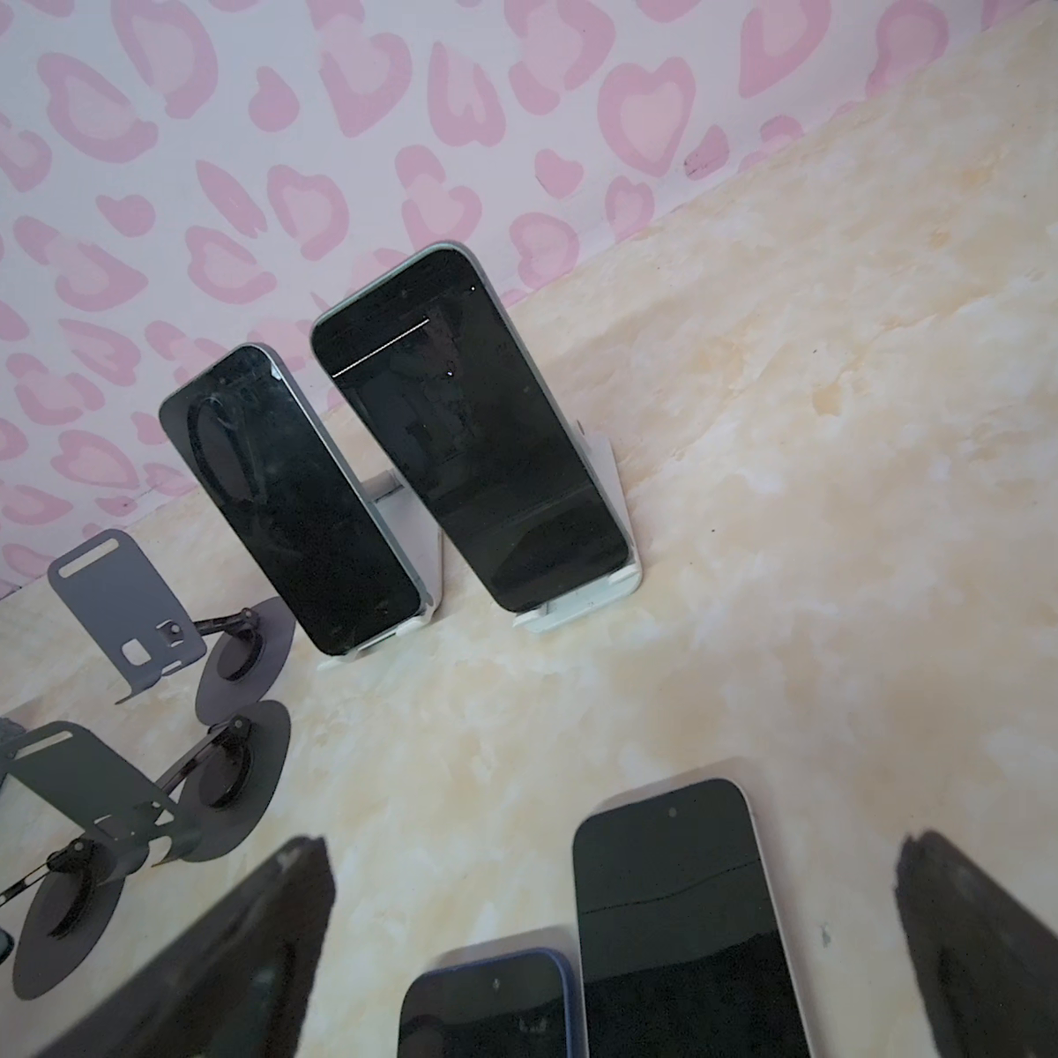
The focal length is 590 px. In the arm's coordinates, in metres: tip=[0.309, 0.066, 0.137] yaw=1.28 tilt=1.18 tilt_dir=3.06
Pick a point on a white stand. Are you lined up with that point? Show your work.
White stand: at (616, 585)
Spot straight below the gripper: (786, 950)
Offset right in the picture: about -0.055 m
Offset up in the picture: about 0.135 m
Picture right, in the arm's axes = (cos(yaw), sin(yaw)) = (cos(1.28), sin(1.28)) = (0.287, 0.958)
Picture up, in the arm's axes = (-sin(yaw), cos(yaw)) = (-0.958, 0.287)
Move = offset right * picture right + offset up * picture up = -0.055 * (0.287, 0.958) + 0.135 * (-0.958, 0.287) = (-0.145, -0.014) m
Target = tip + move = (0.309, 0.066) + (-0.145, -0.014) = (0.164, 0.052) m
Distance to move = sqrt((-0.145)^2 + (-0.014)^2) = 0.146 m
Lined up (within 0.02 m)? 0.146 >= 0.02, so no
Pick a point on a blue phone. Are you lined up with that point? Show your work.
Blue phone: at (493, 1008)
Spot straight below the gripper: (786, 950)
Offset right in the picture: about -0.105 m
Offset up in the picture: about -0.014 m
Picture right, in the arm's axes = (cos(yaw), sin(yaw)) = (cos(1.28), sin(1.28)) = (0.287, 0.958)
Picture up, in the arm's axes = (-sin(yaw), cos(yaw)) = (-0.958, 0.287)
Move = offset right * picture right + offset up * picture up = -0.105 * (0.287, 0.958) + (-0.014) * (-0.958, 0.287) = (-0.017, -0.105) m
Target = tip + move = (0.309, 0.066) + (-0.017, -0.105) = (0.292, -0.039) m
Distance to move = sqrt((-0.017)^2 + (-0.105)^2) = 0.106 m
Lined up (within 0.02 m)? 0.106 >= 0.02, so no
